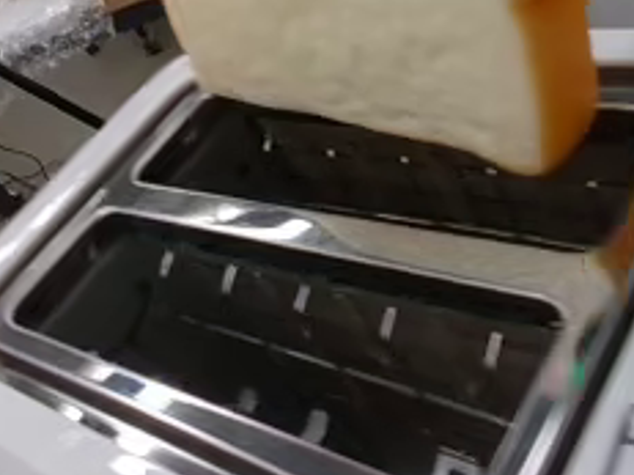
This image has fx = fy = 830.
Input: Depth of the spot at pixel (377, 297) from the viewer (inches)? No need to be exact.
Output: 7
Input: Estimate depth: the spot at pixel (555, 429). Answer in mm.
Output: 125
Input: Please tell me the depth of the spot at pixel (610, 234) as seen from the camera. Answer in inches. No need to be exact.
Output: 6
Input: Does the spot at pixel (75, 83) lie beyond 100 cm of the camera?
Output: yep
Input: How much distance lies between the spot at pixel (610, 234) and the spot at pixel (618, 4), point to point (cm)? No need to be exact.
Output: 139
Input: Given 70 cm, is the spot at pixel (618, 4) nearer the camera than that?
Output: nope
